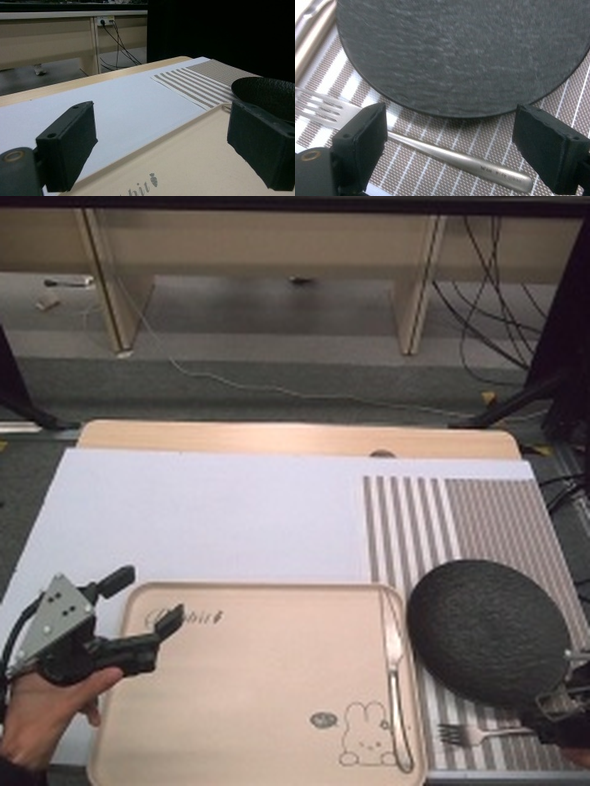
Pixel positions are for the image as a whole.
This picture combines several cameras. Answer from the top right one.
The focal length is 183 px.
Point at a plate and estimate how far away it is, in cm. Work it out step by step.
Pixel: (465, 53)
Opposite edges: (349, 59), (582, 59)
Size in the image = 582 - 349 = 233 px
Actual size ~ 16.9 cm
Depth = focal length * actual size / size in the image = 183 * 16.9 / 233 = 13.3 cm
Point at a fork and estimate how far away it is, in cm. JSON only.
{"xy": [443, 154], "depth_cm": 13.7}
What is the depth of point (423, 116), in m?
0.15
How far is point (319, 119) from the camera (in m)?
0.15
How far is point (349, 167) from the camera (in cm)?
6.5
